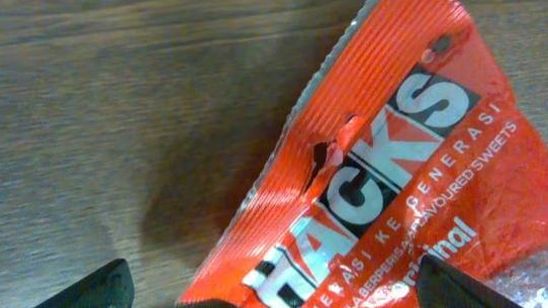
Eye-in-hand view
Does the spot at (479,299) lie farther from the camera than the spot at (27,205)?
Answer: nope
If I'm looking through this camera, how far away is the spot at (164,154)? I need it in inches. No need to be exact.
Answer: 4 inches
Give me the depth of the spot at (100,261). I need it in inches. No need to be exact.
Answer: 4 inches
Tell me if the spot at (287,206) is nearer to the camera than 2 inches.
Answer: nope
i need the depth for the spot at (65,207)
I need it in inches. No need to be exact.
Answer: 4 inches
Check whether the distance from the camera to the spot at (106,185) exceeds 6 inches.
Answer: nope
